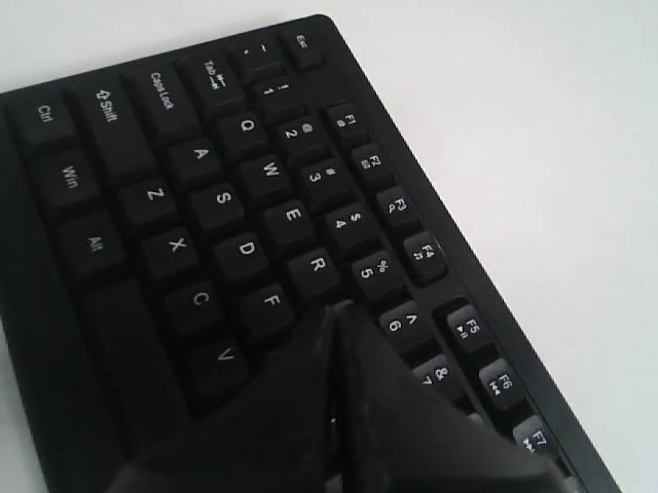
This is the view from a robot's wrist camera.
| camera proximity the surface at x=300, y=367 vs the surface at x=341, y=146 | surface at x=300, y=367 |
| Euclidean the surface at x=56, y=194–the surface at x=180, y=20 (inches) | 4 |
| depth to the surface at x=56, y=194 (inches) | 6 |
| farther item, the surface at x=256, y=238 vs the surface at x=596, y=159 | surface at x=596, y=159 |
